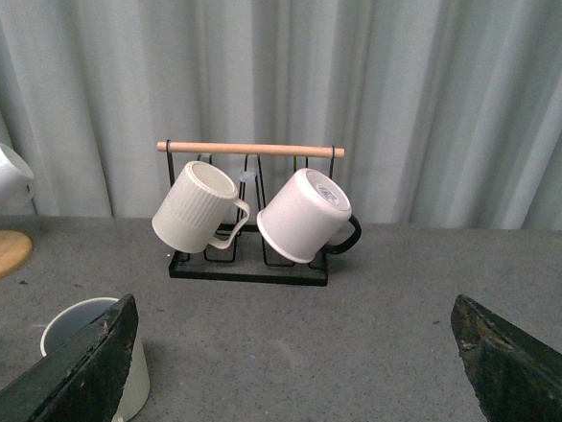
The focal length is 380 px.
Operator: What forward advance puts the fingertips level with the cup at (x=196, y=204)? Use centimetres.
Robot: 33.4 centimetres
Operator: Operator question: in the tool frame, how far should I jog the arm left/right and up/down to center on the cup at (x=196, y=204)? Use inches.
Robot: 3.2 inches left, then 5.8 inches down
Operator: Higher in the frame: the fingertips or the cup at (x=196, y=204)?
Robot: the cup at (x=196, y=204)
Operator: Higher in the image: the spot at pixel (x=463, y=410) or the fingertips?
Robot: the fingertips
